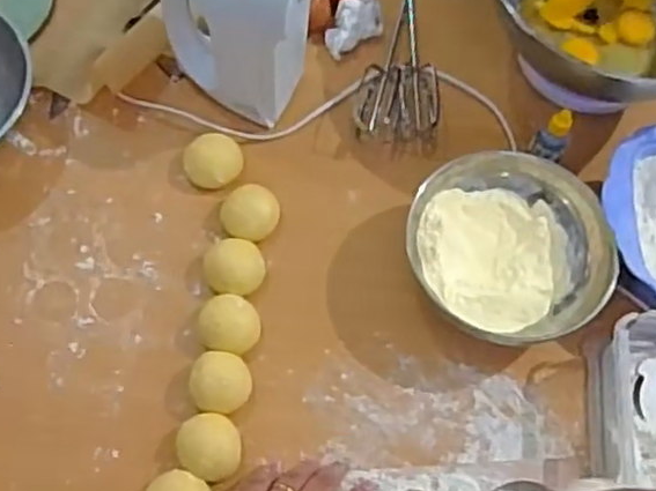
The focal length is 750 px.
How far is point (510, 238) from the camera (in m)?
0.609
